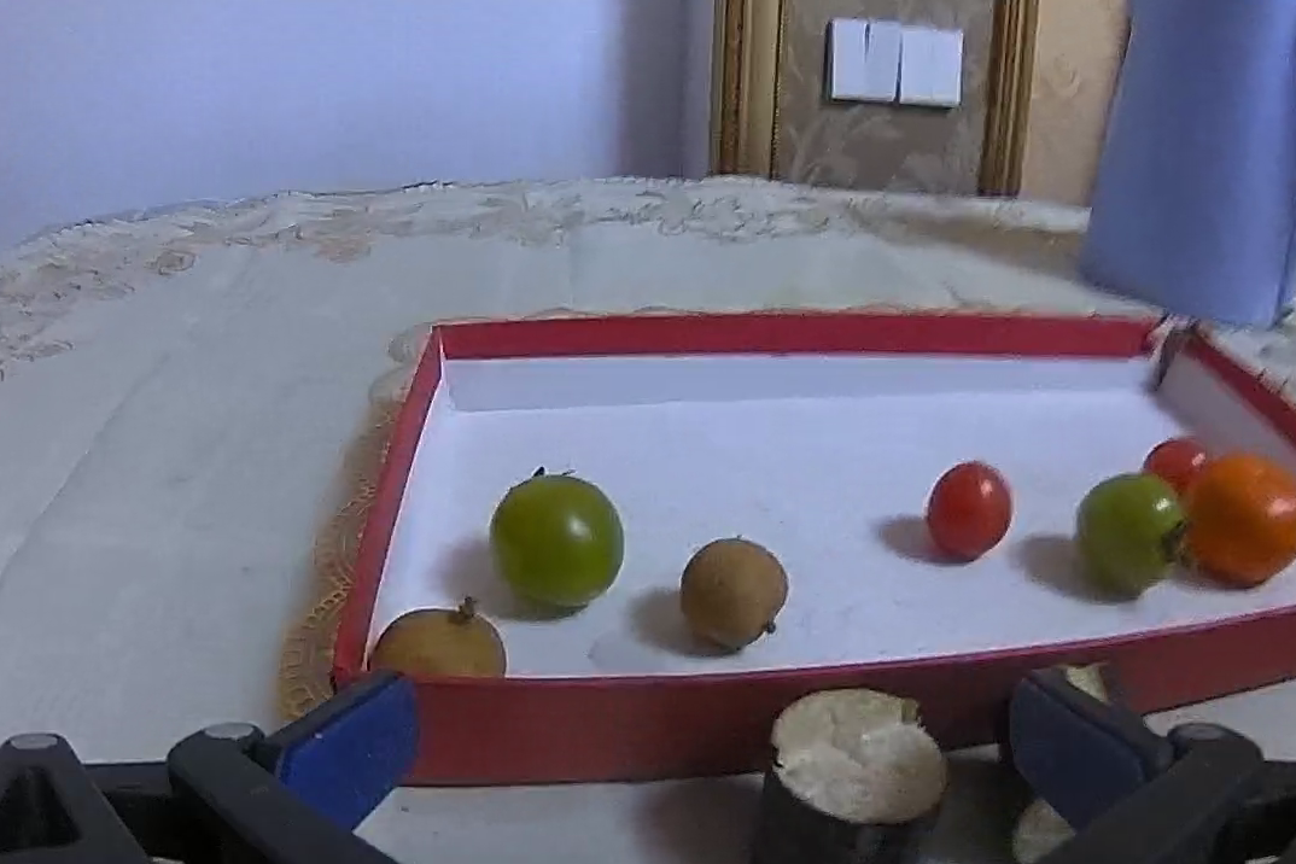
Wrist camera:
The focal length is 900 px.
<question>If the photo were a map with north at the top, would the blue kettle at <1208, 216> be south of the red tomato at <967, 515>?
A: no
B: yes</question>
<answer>A: no</answer>
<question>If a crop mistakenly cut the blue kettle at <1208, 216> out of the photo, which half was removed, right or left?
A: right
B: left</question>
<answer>A: right</answer>
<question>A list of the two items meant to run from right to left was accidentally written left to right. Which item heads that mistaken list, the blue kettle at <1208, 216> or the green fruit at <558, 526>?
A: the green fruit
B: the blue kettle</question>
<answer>A: the green fruit</answer>
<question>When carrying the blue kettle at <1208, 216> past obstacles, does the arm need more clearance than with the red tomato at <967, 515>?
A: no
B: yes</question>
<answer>B: yes</answer>
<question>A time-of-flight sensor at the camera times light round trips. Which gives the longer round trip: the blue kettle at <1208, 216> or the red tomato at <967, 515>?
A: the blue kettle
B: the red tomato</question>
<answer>A: the blue kettle</answer>
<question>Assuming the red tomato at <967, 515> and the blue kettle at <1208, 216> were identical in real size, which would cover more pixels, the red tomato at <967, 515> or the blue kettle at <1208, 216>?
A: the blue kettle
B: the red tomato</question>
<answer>B: the red tomato</answer>
